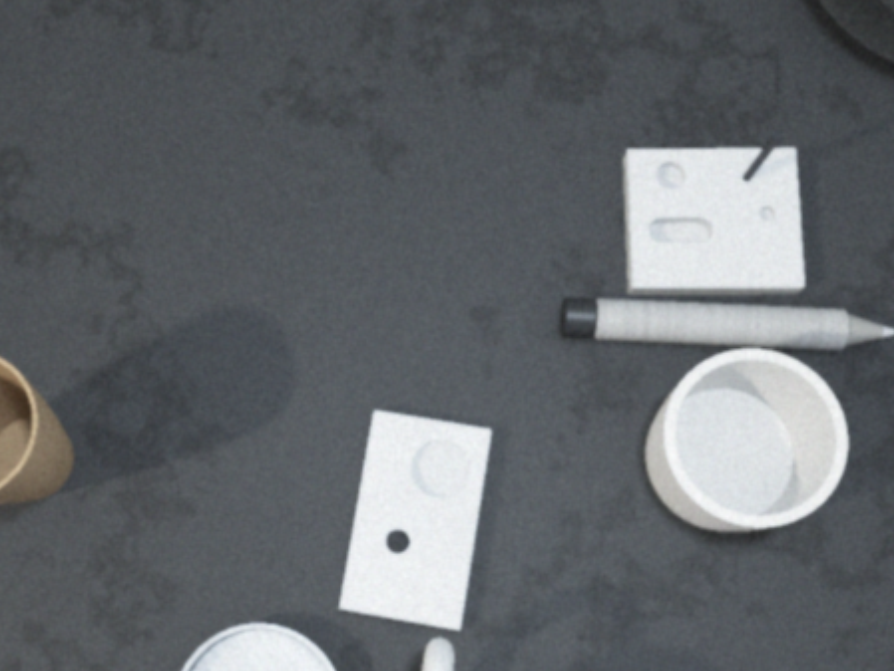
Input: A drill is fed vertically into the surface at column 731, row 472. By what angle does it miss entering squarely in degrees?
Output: 0 degrees
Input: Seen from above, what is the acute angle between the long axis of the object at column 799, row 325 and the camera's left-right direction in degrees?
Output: 2 degrees
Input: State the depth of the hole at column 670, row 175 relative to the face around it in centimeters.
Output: 0.6 centimeters
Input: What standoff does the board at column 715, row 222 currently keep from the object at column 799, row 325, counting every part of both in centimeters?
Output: 0.5 centimeters
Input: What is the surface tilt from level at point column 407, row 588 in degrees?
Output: 0 degrees
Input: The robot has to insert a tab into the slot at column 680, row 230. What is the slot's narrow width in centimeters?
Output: 1.2 centimeters
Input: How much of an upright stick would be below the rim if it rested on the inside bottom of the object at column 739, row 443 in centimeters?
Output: 4.6 centimeters
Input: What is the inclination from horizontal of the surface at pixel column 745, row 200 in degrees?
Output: 0 degrees
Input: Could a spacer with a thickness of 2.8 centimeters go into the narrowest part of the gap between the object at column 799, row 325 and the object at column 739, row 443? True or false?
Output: False
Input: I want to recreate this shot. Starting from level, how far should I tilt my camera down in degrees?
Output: 76 degrees
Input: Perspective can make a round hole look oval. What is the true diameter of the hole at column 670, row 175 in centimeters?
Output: 1.3 centimeters
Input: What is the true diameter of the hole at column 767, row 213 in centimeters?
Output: 0.7 centimeters
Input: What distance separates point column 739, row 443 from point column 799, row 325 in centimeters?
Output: 5.4 centimeters
